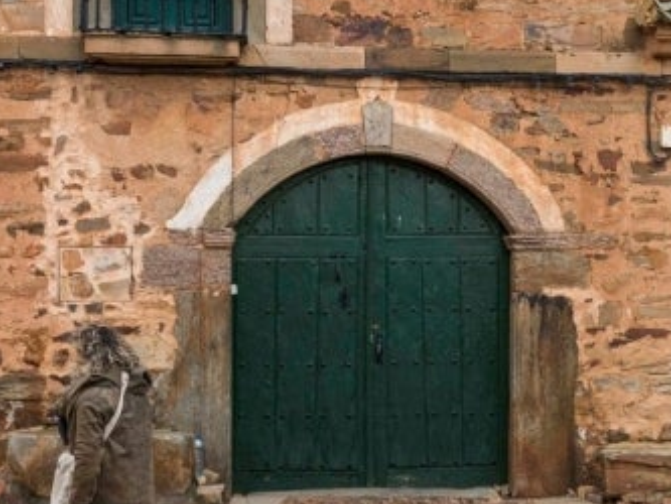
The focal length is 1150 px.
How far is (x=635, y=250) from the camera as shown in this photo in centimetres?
703

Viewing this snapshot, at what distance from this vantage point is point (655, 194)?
7012 millimetres

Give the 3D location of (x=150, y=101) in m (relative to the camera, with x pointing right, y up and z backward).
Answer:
(-1.11, 0.90, -7.05)

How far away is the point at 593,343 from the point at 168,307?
8.59 feet

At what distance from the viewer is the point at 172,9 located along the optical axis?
711 cm

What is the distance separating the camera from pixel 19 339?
7152 mm

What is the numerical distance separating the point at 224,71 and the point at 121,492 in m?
3.18

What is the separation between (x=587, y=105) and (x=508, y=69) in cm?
54

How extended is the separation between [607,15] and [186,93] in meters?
2.64

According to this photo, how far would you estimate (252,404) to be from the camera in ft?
23.9

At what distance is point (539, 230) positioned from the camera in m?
7.04

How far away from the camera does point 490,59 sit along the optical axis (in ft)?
23.1

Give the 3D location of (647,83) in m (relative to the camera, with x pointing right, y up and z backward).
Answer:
(1.93, 1.04, -6.97)

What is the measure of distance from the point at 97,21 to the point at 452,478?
11.7ft

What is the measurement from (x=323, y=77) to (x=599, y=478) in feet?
9.80

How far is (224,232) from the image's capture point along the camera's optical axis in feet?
23.1

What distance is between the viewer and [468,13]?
7.07m

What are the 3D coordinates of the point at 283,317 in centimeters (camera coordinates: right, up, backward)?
(-32, -41, -726)
